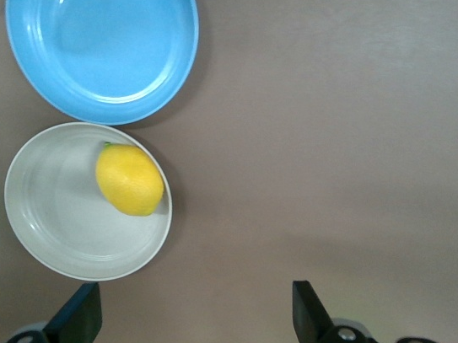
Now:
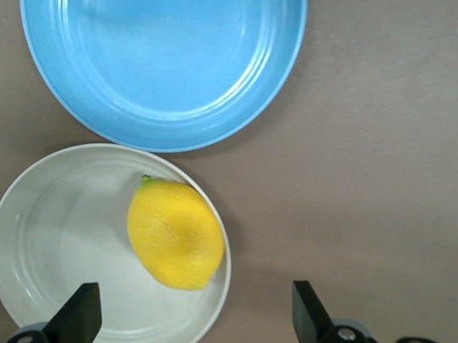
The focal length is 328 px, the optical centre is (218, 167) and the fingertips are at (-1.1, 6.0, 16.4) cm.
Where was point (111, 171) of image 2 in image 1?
[84, 142]
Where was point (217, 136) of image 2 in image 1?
[152, 109]
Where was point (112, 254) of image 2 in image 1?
[91, 201]
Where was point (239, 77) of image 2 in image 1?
[162, 70]
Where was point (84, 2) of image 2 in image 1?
[52, 30]
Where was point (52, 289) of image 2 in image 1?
[51, 229]
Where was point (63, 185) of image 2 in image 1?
[52, 154]
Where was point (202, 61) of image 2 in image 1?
[136, 61]
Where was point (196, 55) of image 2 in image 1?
[133, 58]
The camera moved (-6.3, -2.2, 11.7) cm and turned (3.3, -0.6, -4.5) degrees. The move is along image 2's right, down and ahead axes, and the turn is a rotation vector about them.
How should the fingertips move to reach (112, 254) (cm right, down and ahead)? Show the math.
Same point in image 1: (91, 201)
Lens distortion: small
Corrected for the turn = (91, 201) rotated by (-3.3, 0.6, 4.5) degrees = (91, 210)
Shift in y = 210 − 254 = -44 px
Pixels from centre = 210 − 167 = 43 px
Depth = (focal length × move down − pixels from centre × move ahead) ÷ shift = (328 × (-2.2) − 43 × 11.7) ÷ (-44) = (-721.6 − 503.1) ÷ (-44) = -1224.7 ÷ (-44) = 27.8 cm
Right of the camera ≈ -9.1 cm
Down from the camera ≈ 7.5 cm
From the fingertips = (right, down, depth) − fingertips = (-9.1, 7.5, 27.8) − (-1.1, 6.0, 16.4) = (-8.0, 1.5, 11.4) cm
Between the fingers? no
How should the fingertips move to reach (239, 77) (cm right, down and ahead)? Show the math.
Same point in image 1: (162, 70)
Lens distortion: small
Corrected for the turn = (162, 70) rotated by (-3.3, 0.6, 4.5) degrees = (173, 86)
Shift in x = 173 − 239 = -66 px
Pixels from centre = 173 − 218 = -45 px
Depth = (focal length × move right − pixels from centre × move ahead) ÷ shift = (328 × (-6.3) − (-45) × 11.7) ÷ (-66) = (-2066.4 − (-526.5)) ÷ (-66) = -1539.9 ÷ (-66) = 23.3 cm
Right of the camera = (x − centre x) × depth ÷ focal length = (239 − 218) × 23.3 ÷ 328 = 1.5 cm
Down from the camera = (y − centre y) × depth ÷ focal length = (77 − 167) × 23.3 ÷ 328 = -6.4 cm
From the fingertips = (right, down, depth) − fingertips = (1.5, -6.4, 23.3) − (-1.1, 6.0, 16.4) = (2.6, -12.4, 6.9) cm
Between the fingers? no
